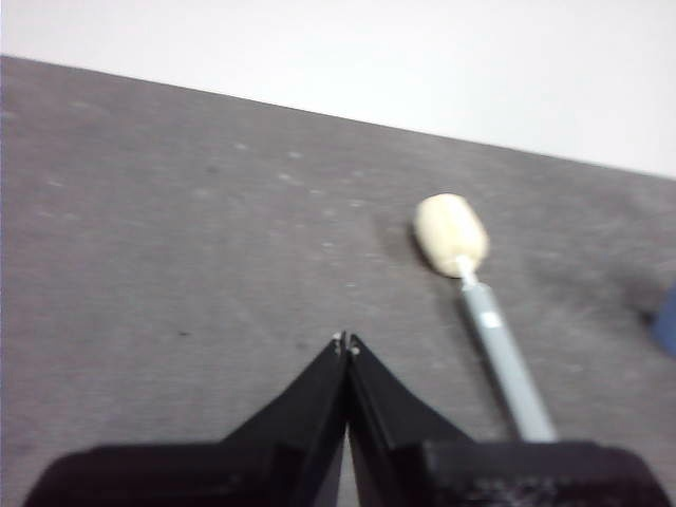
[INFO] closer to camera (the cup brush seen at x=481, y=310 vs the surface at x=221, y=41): the cup brush seen at x=481, y=310
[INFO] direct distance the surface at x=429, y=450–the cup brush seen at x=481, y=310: 32 centimeters
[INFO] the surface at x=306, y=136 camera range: 65 centimeters
